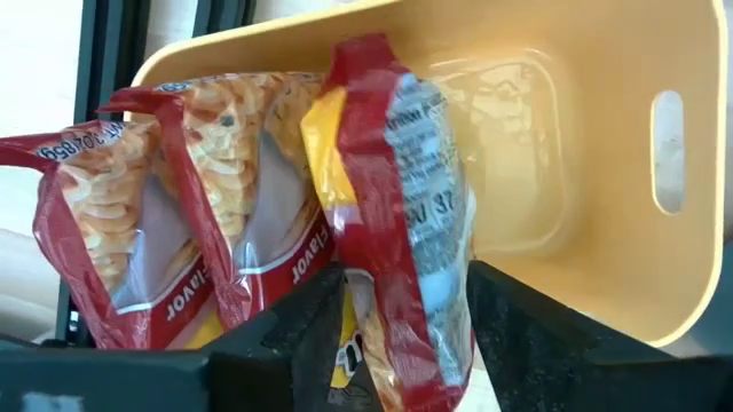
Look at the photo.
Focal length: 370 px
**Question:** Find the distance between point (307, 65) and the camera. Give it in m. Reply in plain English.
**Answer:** The camera is separated from point (307, 65) by 0.162 m.

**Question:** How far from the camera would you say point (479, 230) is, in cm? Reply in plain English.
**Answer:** Along the camera's viewing axis, point (479, 230) is 21.7 cm out.

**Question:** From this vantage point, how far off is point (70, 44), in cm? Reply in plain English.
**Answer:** From the viewpoint of this photo, point (70, 44) is 20.4 cm away.

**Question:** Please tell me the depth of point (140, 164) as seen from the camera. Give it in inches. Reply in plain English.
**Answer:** Point (140, 164) lies at roughly 3.9 in from the camera.

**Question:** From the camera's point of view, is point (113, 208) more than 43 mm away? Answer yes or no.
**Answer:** yes

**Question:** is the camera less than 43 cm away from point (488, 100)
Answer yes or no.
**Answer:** yes

